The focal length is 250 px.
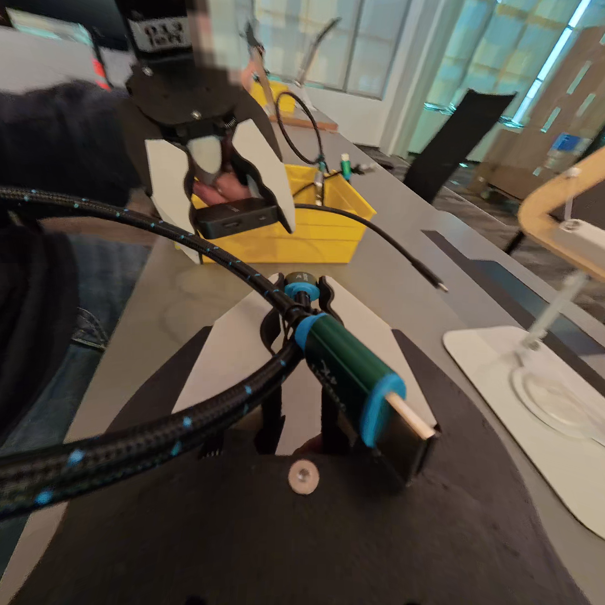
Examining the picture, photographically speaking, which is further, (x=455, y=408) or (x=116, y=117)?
(x=116, y=117)

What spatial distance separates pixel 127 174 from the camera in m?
0.283

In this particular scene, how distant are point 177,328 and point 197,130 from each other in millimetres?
204

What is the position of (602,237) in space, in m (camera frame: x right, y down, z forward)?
(0.257, -0.056, 0.217)

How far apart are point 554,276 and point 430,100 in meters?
3.988

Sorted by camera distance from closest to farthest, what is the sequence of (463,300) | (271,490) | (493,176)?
(271,490) < (463,300) < (493,176)

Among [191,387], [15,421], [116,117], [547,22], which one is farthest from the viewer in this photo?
[547,22]

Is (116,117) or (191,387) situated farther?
(116,117)

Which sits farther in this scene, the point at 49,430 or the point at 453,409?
the point at 49,430

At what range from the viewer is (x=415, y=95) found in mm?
4247

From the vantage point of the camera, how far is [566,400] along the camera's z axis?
29.8 centimetres

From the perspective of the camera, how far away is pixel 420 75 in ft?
13.385

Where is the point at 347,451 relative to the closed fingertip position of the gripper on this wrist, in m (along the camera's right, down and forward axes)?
(0.039, 0.146, 0.071)

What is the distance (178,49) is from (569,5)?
6815 mm

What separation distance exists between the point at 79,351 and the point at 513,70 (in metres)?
6.716

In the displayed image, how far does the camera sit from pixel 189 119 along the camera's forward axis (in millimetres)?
187

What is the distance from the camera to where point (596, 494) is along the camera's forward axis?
23.3 cm

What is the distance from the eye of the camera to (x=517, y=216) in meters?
3.158

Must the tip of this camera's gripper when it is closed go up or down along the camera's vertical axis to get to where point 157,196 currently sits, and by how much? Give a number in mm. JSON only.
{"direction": "up", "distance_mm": 60}

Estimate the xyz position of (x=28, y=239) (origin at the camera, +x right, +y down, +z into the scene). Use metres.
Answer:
(-0.337, -0.077, 0.313)

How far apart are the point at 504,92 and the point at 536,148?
103.20 inches

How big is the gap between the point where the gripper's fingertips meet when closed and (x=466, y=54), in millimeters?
6097

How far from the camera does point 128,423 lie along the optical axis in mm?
62

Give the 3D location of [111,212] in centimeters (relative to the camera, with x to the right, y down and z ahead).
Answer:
(-8.1, -3.8, 10.8)

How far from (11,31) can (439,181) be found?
14.997ft

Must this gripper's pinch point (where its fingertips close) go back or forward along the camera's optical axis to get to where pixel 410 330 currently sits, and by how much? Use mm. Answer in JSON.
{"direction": "forward", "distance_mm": 206}

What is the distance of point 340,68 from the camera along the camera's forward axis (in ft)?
13.499
